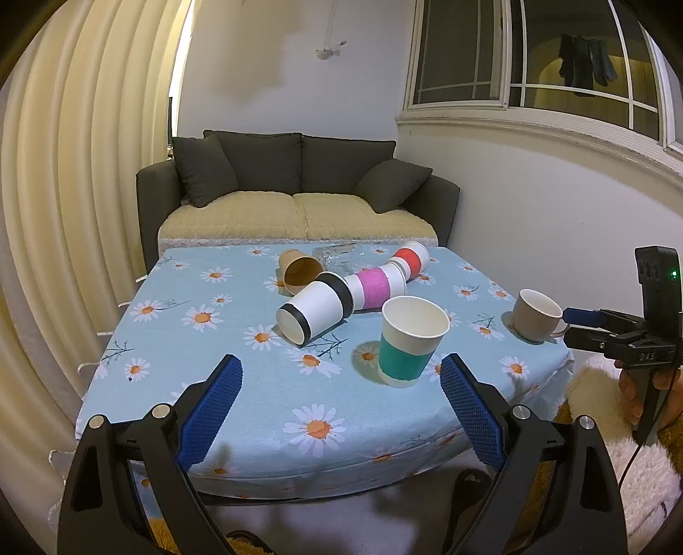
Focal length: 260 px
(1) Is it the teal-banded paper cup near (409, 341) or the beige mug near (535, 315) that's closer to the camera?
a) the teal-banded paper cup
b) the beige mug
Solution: a
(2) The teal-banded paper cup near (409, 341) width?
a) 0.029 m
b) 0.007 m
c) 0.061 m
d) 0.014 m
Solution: c
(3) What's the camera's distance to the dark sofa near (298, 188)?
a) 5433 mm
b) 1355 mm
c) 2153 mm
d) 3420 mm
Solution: b
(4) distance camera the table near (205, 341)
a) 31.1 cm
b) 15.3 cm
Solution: a
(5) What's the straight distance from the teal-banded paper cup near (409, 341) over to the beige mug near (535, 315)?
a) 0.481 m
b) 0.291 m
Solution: b
